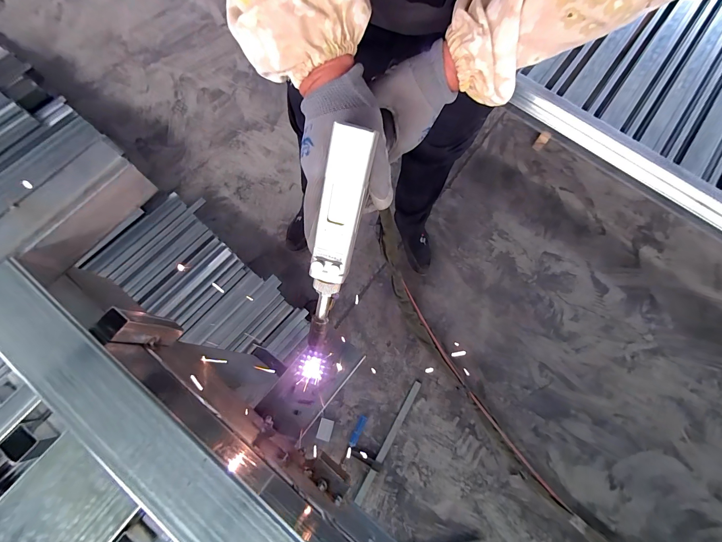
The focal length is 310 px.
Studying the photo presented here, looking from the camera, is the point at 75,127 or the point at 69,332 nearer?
the point at 69,332

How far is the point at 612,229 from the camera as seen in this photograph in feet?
3.91

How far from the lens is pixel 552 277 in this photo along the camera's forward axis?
1138mm

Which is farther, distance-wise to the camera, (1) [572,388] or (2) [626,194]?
(2) [626,194]

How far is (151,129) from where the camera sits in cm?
124.9

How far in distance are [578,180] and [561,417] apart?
898 millimetres

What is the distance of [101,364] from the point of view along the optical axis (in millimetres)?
225

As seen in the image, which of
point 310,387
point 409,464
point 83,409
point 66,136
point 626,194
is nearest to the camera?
point 83,409

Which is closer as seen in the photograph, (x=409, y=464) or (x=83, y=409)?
(x=83, y=409)

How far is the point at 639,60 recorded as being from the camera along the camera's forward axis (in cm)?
124.9

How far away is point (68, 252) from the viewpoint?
0.920 feet

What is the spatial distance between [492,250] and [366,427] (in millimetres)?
757

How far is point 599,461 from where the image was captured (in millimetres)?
967

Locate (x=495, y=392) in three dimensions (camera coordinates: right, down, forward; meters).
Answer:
(0.434, 0.393, 1.006)

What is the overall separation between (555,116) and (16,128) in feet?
6.48

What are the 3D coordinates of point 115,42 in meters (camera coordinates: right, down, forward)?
(-1.070, -0.997, 1.357)

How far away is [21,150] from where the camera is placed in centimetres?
106.4

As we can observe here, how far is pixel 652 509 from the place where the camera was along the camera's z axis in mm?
940

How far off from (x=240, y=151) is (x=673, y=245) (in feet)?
5.71

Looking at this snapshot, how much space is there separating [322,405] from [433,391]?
76.5 cm

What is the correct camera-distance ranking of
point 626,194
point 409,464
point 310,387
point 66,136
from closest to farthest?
1. point 310,387
2. point 409,464
3. point 66,136
4. point 626,194

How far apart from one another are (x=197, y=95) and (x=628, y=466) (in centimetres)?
204.1

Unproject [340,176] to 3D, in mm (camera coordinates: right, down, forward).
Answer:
(-17, -77, 252)
